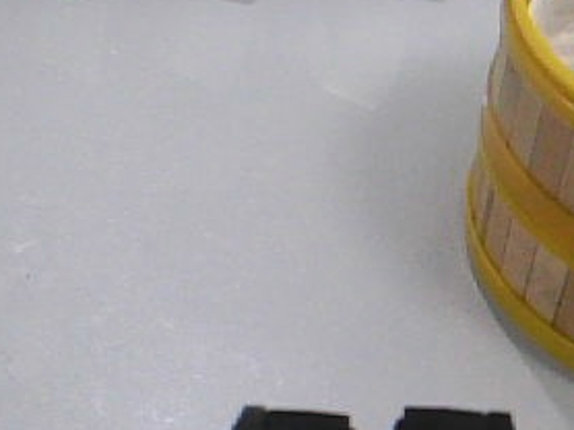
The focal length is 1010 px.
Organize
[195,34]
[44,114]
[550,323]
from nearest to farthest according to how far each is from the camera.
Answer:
[550,323]
[44,114]
[195,34]

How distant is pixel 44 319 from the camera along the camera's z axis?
0.439 metres

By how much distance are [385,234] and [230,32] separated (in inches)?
7.43

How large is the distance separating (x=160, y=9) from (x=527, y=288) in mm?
308

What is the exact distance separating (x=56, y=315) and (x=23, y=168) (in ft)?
0.332

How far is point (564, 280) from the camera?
0.400m

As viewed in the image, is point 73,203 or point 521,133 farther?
point 73,203

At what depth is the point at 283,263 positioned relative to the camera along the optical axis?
46.6cm

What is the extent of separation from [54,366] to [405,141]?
0.218 meters

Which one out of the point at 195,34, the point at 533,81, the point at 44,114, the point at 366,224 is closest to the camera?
the point at 533,81

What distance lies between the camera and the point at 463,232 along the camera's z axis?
1.583 ft

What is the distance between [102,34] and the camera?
0.602 metres

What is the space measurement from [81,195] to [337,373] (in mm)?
161

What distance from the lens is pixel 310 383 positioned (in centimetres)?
41.6

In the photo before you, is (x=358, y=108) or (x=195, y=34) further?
(x=195, y=34)

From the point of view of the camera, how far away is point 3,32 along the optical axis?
23.62 inches

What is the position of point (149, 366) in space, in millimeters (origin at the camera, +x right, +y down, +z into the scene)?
(-56, 63, 422)

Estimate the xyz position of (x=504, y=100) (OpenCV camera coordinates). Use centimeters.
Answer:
(8.8, -4.6, 40.5)

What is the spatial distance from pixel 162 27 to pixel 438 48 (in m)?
0.163

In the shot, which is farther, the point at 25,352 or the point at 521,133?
the point at 25,352

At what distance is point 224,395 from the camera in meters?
0.412

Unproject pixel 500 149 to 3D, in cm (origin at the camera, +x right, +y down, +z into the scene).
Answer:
(8.9, -2.7, 41.7)

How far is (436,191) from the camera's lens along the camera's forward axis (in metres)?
0.505
